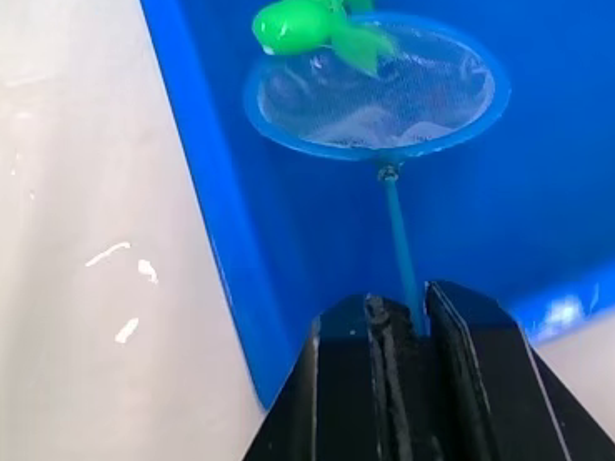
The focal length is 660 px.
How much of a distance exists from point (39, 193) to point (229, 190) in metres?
0.135

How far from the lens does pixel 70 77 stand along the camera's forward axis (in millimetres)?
284

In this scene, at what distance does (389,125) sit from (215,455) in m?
0.121

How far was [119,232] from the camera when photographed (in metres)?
0.253

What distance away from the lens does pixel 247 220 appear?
0.160 metres

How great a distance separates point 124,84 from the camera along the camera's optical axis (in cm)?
27.5

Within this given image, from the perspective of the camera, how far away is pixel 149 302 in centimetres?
24.1

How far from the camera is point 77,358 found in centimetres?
24.1

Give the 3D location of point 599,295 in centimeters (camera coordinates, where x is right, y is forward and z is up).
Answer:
(7.0, 15.0, -1.6)

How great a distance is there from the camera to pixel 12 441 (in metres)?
0.235

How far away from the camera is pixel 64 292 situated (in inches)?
9.88

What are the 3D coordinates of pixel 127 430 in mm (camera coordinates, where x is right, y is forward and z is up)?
(-61, 227, -69)

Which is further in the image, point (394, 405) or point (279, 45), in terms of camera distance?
point (279, 45)

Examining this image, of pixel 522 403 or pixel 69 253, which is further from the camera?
pixel 69 253

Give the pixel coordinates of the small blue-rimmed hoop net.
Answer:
(377, 89)

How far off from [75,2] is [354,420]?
11.14 inches

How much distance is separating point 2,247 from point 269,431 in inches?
9.02

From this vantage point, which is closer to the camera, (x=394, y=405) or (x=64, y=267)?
(x=394, y=405)
